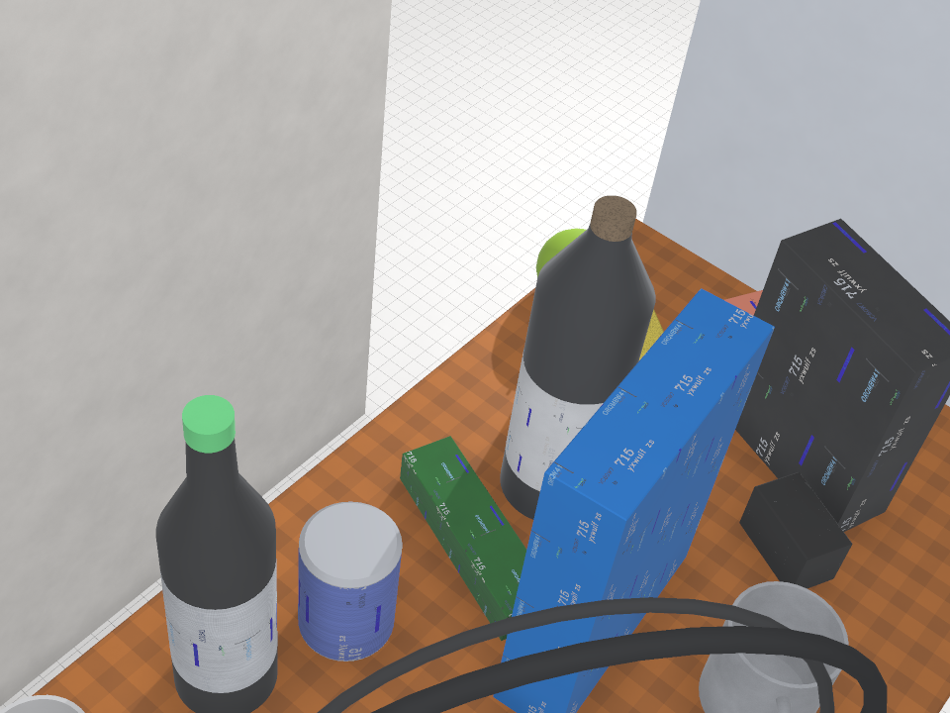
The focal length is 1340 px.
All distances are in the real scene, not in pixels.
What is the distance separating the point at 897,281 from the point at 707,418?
0.937 ft

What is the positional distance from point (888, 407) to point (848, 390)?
1.65 inches

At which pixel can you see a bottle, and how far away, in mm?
(576, 345), 964 mm

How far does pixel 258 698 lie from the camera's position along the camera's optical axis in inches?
38.37

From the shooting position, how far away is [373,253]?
1.755m

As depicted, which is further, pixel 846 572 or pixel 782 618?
pixel 846 572

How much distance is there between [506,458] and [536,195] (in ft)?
4.324

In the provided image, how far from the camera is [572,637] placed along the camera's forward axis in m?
0.895

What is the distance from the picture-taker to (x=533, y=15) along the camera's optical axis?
2.761m

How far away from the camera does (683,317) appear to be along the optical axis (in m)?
0.905

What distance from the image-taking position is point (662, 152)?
1414 mm

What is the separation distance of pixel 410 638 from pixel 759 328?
363 mm

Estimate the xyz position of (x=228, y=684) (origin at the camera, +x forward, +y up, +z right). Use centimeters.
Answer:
(93.8, -23.0, -17.3)

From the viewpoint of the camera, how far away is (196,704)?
965 millimetres

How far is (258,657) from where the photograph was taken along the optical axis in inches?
36.71

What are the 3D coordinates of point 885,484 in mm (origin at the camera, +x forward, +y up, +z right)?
(1117, -107, 342)

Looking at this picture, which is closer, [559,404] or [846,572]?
[559,404]

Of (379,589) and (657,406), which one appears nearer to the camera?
(657,406)
